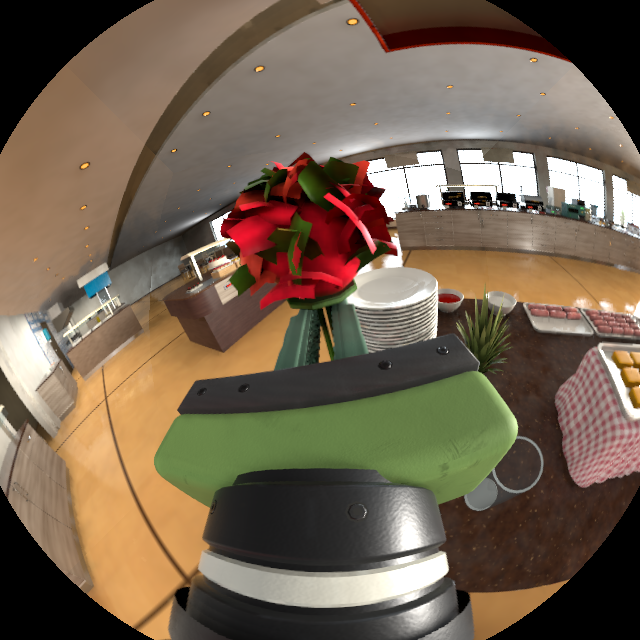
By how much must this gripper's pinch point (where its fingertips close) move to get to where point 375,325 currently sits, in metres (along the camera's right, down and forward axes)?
(0.103, 0.023, 0.226)

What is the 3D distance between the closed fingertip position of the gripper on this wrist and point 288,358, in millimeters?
90

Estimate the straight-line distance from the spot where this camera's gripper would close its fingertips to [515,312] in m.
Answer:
0.762

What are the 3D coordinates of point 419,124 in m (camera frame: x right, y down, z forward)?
(2.294, -4.507, 3.177)

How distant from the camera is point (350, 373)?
0.223 ft

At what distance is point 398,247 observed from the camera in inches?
184.87

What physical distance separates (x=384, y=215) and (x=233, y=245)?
9.5cm

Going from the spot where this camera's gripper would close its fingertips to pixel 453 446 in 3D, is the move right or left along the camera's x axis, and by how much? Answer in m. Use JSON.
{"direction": "right", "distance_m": 0.024}

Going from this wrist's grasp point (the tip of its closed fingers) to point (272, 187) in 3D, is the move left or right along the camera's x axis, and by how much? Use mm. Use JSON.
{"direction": "left", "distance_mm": 31}

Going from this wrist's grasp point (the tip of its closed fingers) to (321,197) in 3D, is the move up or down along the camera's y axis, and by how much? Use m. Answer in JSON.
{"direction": "up", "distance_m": 0.054}

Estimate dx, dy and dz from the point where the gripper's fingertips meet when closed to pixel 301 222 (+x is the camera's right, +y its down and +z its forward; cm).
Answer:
(-1.3, -3.1, -9.5)

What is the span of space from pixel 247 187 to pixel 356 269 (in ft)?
0.271

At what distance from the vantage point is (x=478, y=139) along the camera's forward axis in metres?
3.706

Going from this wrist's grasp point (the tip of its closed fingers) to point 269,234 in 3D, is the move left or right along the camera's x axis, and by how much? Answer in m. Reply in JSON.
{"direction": "left", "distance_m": 0.030}

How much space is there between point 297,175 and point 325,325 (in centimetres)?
11.4

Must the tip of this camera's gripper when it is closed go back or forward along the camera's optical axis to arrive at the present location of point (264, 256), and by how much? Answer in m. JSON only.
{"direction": "back", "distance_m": 0.074}

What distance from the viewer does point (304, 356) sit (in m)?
0.103

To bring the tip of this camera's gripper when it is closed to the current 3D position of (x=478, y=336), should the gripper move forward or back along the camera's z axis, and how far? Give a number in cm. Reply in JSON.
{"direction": "forward", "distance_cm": 17.0}

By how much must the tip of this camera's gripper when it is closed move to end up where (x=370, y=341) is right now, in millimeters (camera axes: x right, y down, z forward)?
(100, 57, 256)

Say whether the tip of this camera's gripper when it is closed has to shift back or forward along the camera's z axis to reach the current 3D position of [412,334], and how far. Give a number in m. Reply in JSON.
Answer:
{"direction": "forward", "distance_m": 0.222}
